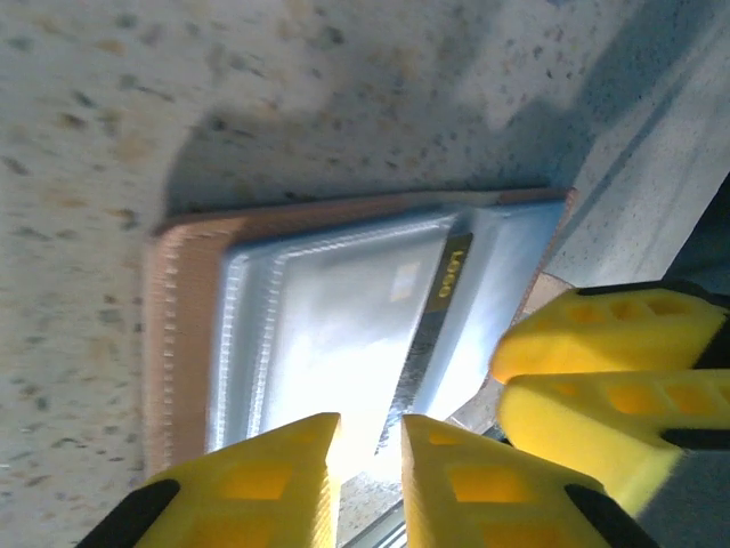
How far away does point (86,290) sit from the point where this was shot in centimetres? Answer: 6.9 cm
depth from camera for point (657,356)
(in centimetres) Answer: 12.8 cm
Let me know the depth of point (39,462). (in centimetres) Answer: 7.9 cm
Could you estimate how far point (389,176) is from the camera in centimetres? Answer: 10.4 cm
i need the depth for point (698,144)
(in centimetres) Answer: 30.7 cm
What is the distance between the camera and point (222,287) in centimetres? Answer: 7.8 cm
